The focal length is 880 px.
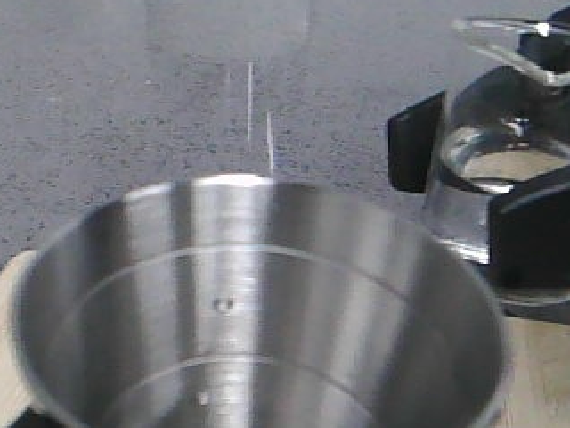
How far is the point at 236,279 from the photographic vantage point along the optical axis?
0.455 feet

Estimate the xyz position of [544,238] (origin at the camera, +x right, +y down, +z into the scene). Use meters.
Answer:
(0.056, 0.005, 0.195)

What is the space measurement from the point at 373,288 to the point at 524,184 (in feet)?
0.247

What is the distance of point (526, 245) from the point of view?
7.69 inches

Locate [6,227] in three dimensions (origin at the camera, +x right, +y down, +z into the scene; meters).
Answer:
(-0.125, 0.006, 0.389)

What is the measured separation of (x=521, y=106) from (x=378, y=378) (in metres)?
0.091

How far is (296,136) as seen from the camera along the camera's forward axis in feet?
1.577

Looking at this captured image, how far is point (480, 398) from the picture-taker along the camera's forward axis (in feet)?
0.347

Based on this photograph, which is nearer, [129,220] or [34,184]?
[129,220]

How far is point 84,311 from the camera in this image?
0.404 feet

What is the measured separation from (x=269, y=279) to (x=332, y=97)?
15.74 inches

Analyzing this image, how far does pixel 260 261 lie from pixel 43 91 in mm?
412

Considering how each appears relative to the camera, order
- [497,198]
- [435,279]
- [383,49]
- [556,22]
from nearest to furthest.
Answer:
[435,279], [497,198], [556,22], [383,49]

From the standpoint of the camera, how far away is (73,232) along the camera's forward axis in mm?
118

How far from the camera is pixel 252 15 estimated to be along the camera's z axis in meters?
0.651

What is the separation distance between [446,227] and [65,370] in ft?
0.413

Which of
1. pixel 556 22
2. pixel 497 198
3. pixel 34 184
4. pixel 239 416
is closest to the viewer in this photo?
pixel 239 416

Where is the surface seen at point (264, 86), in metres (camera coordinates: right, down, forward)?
(-0.013, -0.079, 0.537)

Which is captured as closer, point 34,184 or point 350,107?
point 34,184

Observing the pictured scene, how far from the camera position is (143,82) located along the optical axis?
0.534m

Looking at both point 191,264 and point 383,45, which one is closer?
point 191,264

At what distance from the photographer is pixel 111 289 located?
0.128 m
